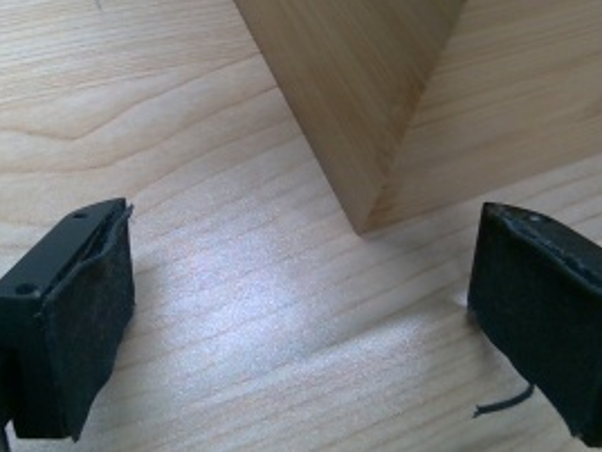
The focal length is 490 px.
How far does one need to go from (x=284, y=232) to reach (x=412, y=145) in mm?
38

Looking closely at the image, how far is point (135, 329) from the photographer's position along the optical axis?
9.8cm

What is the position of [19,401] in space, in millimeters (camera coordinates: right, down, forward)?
(-37, 23, 61)

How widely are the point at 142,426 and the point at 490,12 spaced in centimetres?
8.8

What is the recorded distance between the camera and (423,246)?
11.4 cm

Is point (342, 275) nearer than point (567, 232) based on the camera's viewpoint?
No

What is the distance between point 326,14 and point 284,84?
0.035 meters

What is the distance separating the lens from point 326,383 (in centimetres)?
9.7

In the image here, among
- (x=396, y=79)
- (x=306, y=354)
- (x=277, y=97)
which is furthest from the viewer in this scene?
(x=277, y=97)

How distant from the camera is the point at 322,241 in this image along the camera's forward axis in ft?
0.366

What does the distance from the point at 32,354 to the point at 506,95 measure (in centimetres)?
8.2

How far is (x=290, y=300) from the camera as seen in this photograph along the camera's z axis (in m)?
0.104

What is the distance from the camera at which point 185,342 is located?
0.098 m

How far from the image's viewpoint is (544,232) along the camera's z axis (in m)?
0.082

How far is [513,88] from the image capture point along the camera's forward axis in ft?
0.272

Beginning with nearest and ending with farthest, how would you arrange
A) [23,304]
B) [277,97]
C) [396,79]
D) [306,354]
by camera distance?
[23,304]
[396,79]
[306,354]
[277,97]

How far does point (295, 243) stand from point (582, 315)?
57 mm

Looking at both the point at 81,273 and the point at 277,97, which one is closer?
the point at 81,273

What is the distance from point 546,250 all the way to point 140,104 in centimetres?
9.9

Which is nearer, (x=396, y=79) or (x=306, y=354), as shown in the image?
(x=396, y=79)

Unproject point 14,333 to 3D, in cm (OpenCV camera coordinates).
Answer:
(-3.7, 1.4, 5.9)

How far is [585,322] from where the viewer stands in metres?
0.070

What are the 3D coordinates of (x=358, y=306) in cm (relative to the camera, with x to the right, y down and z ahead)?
(1.2, 1.7, 10.5)
